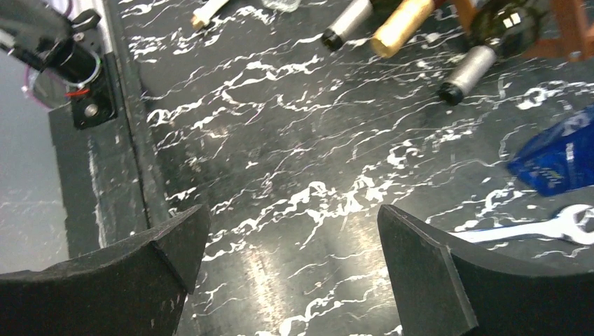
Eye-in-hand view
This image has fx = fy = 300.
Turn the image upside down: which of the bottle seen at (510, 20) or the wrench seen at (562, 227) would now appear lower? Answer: the bottle
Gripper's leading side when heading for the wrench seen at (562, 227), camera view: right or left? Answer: right
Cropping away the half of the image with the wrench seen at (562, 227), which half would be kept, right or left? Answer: left
